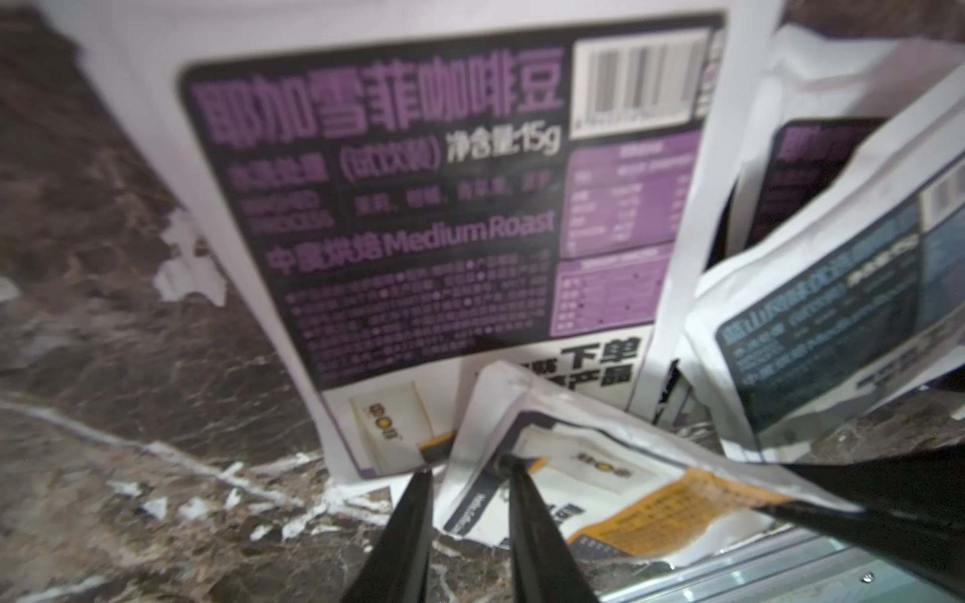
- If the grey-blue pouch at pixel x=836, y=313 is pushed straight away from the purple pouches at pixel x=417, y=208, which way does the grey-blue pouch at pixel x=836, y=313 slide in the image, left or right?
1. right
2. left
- 1
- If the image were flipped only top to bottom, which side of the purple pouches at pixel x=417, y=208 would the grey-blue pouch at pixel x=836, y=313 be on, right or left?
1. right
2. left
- 1
